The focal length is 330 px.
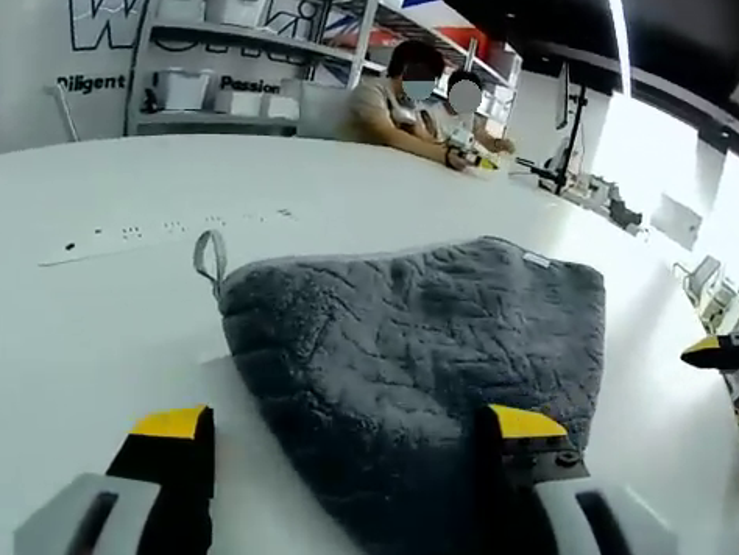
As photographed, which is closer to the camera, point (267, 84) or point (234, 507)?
point (234, 507)

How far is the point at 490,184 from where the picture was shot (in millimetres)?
1019

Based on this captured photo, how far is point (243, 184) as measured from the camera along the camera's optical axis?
424 mm

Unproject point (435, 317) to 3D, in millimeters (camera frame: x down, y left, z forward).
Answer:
(22, -37, 179)

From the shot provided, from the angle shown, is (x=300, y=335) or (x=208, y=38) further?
(x=208, y=38)

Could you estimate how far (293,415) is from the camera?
0.330 ft

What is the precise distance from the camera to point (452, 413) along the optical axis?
11.9cm

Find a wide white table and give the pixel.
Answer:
(11, 353)

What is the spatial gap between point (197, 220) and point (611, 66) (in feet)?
19.902

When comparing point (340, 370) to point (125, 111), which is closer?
point (340, 370)

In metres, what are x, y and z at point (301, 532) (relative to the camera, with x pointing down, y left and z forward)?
(0.097, 0.025, 0.095)

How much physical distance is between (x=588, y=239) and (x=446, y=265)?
2.327 feet

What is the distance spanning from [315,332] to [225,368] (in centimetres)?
6.9

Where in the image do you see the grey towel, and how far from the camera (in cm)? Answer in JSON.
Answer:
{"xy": [417, 353], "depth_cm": 14.6}

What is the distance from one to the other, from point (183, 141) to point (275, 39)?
150.4 cm

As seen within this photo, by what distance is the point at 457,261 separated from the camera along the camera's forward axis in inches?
10.22

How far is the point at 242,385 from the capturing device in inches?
5.96

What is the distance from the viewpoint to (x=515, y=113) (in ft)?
16.951

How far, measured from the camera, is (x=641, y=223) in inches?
92.79
